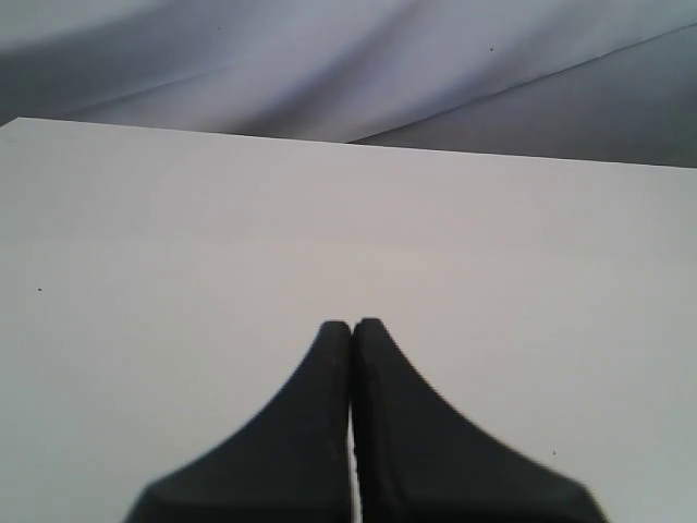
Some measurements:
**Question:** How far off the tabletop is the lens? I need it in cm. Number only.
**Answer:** 27.1

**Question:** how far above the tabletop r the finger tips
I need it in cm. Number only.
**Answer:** 18.0

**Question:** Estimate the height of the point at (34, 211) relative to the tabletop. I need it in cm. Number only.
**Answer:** 0.0

